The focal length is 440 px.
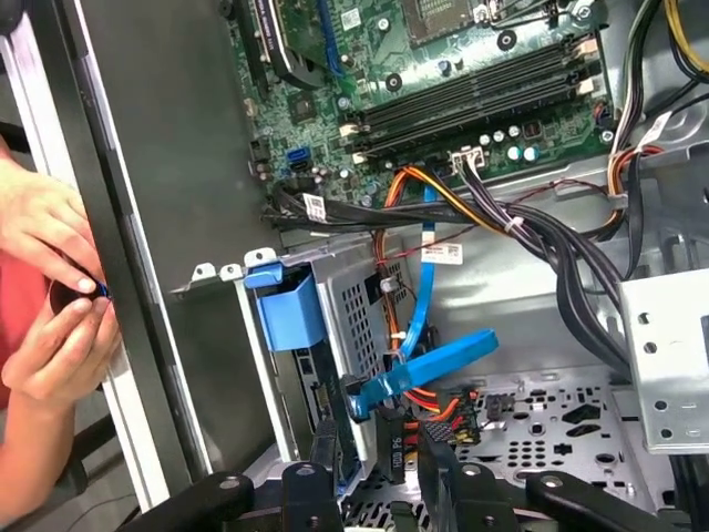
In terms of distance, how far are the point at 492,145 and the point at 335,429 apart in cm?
21.2

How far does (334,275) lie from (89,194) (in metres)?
0.125

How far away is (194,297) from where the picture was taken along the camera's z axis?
24.6 centimetres

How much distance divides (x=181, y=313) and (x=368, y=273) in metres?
0.105

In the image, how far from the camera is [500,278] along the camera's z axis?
12.41 inches

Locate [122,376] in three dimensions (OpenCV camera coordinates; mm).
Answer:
(-257, 118, 489)

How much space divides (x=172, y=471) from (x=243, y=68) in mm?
289

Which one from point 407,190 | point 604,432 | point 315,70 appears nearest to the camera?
point 604,432

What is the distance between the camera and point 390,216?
25.6 cm

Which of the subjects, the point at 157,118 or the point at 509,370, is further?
the point at 509,370

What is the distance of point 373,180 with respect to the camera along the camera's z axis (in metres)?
0.318

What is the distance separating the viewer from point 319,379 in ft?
0.673

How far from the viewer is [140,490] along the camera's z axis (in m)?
0.508

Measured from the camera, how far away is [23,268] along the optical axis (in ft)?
2.083

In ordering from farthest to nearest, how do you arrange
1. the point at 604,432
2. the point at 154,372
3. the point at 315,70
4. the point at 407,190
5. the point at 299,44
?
1. the point at 407,190
2. the point at 315,70
3. the point at 299,44
4. the point at 604,432
5. the point at 154,372

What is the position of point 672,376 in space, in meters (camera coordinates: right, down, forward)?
(0.104, 0.034, 0.141)

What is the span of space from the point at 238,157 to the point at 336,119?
3.08 inches

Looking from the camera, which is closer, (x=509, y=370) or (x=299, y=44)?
(x=299, y=44)

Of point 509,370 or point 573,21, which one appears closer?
point 573,21

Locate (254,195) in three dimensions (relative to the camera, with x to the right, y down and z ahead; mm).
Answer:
(-75, -58, 338)

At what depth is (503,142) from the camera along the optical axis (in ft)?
0.915

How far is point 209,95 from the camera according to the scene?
12.20 inches

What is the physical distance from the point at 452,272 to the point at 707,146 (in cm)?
19.8
